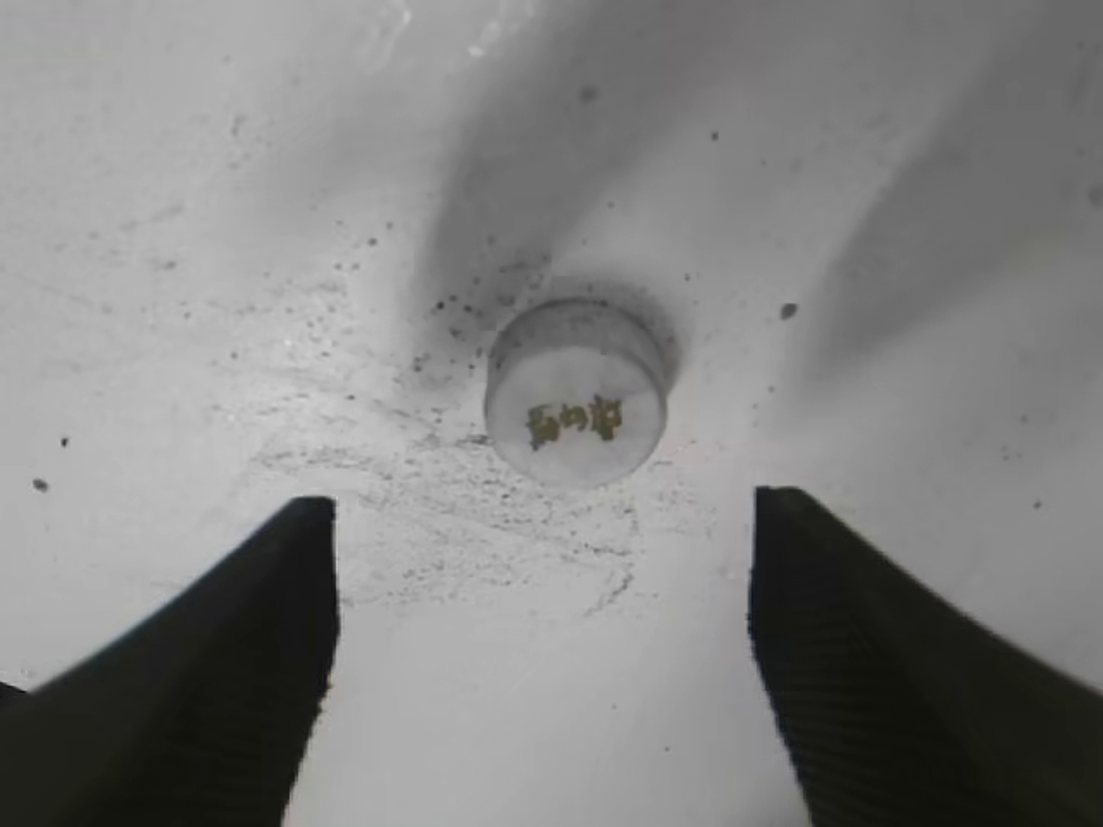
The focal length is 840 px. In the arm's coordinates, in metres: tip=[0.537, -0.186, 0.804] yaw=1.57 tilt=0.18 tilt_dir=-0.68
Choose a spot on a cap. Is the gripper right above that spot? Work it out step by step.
Cap: at (576, 391)
Where the gripper would land: (558, 475)
Error right in the image ≈ 0.002 m
Error up in the image ≈ 0.016 m
Image right, in the arm's axes = (cos(yaw), sin(yaw)) = (cos(1.57), sin(1.57)) = (0.001, 1.000)
Image up, in the arm's axes = (-sin(yaw), cos(yaw)) = (-1.000, 0.001)
Move = error right · image right + error up · image up = 0.002 · (0.001, 1.000) + 0.016 · (-1.000, 0.001) = (-0.016, 0.002) m
Goal = tip + move = (0.537, -0.186) + (-0.016, 0.002) = (0.521, -0.184) m
Length of the move = √((-0.016)² + 0.002²) = 0.016 m
Lined up (within 0.02 m)? 0.016 < 0.02, so yes
